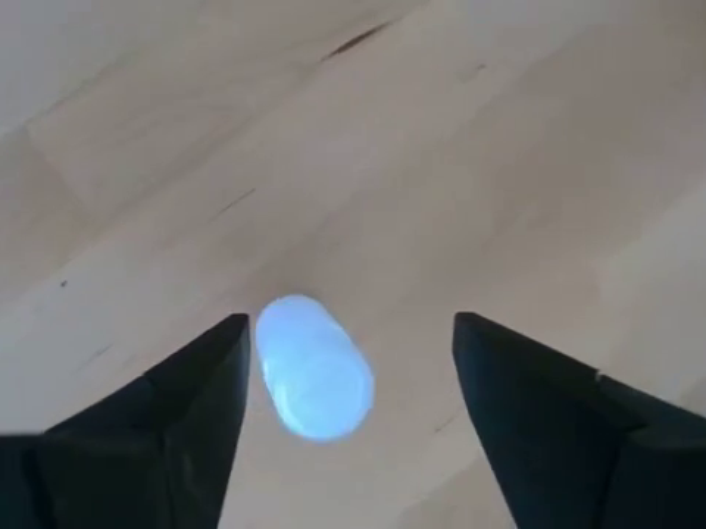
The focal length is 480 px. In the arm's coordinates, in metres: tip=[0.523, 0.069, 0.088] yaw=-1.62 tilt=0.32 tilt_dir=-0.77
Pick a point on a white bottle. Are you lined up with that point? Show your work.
White bottle: at (318, 372)
Where the gripper would land: (281, 279)
Offset right in the image ≈ -0.001 m
Offset up in the image ≈ -0.017 m
Image right, in the arm's axes = (cos(yaw), sin(yaw)) = (cos(-1.62), sin(-1.62)) = (-0.049, -0.999)
Image up, in the arm's axes = (-sin(yaw), cos(yaw)) = (0.999, -0.049)
Move = offset right · image right + offset up · image up = -0.001 · (-0.049, -0.999) + (-0.017) · (0.999, -0.049) = (-0.017, 0.002) m
Goal = tip + move = (0.523, 0.069) + (-0.017, 0.002) = (0.506, 0.071) m
Distance to move = √((-0.017)² + 0.002²) = 0.017 m
Lined up (within 0.02 m)? 0.017 < 0.02, so yes
